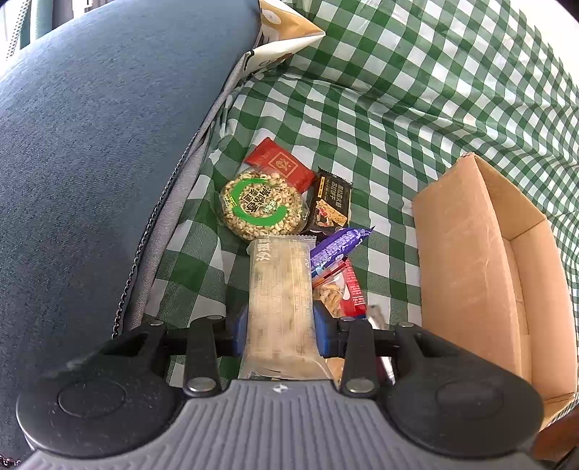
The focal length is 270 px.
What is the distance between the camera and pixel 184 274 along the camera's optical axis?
8.24 inches

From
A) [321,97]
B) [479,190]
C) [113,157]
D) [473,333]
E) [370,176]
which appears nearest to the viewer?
[113,157]

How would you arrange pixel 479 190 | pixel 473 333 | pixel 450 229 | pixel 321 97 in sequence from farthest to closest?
pixel 321 97 > pixel 450 229 > pixel 479 190 > pixel 473 333

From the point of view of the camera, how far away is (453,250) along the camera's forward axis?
272 mm

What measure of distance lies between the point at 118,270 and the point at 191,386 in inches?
5.16

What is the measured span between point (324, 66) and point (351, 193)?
259 millimetres

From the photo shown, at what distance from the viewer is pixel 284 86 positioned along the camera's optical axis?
0.399 metres

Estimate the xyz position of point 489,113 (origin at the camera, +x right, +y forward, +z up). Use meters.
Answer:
(0.450, 0.402, 0.278)

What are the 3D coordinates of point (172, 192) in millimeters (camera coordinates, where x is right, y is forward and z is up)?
(-105, 241, 47)

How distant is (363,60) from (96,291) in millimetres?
494

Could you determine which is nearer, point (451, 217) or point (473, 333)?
point (473, 333)

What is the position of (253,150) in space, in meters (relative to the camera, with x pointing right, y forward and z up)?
(-0.034, 0.310, 0.109)

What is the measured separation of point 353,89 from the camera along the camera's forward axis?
0.444m

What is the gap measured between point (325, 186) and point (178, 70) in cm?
20.5

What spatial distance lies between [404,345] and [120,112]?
180 millimetres

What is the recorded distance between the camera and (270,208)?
0.259 m

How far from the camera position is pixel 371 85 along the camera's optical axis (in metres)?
0.420

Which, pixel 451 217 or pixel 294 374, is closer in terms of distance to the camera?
pixel 294 374

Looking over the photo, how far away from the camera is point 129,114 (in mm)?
130

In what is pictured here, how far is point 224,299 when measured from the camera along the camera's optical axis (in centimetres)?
22.2

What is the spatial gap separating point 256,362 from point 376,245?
9.48 inches

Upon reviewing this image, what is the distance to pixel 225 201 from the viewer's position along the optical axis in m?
0.248

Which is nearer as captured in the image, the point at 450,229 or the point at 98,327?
the point at 98,327
